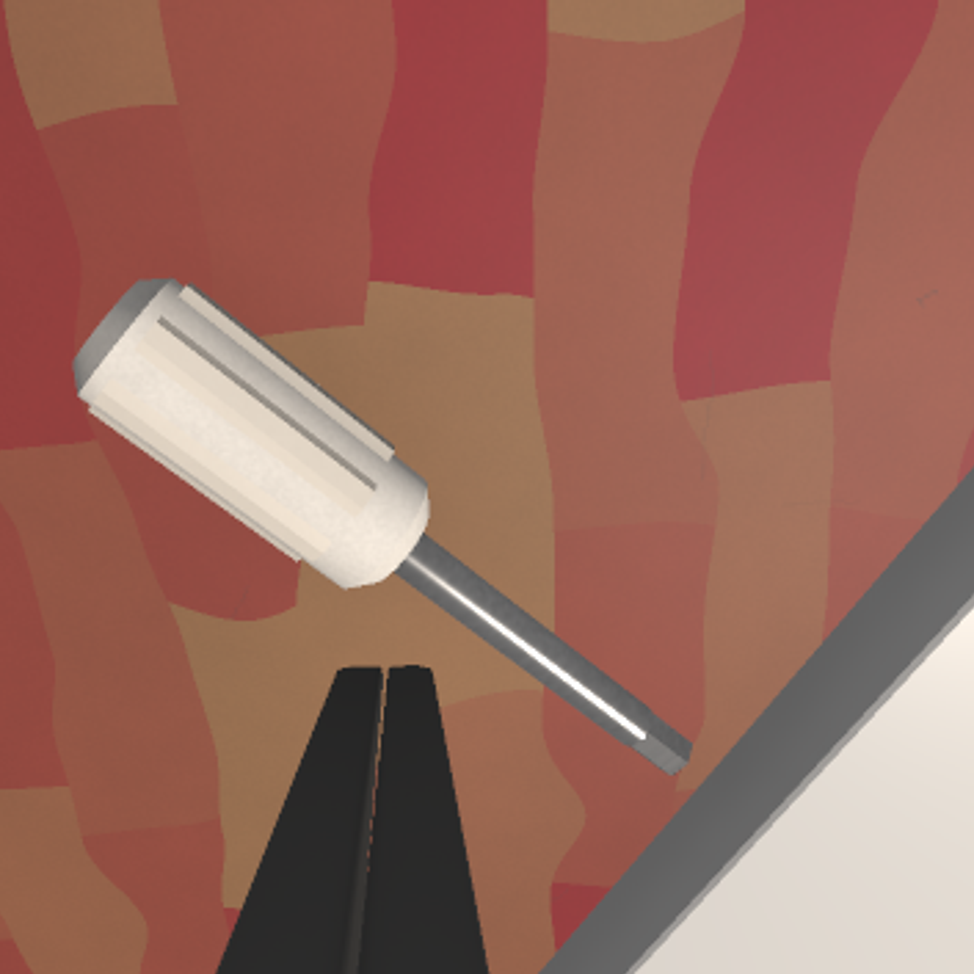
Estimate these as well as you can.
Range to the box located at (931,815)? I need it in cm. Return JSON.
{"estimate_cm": 16.1}
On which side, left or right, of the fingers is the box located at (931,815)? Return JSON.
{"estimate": "right"}
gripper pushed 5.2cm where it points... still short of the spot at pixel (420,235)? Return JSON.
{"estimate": false}
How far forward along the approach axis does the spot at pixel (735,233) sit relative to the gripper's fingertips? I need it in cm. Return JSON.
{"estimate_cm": 2.1}
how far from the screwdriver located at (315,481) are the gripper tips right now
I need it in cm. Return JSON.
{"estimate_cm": 3.1}
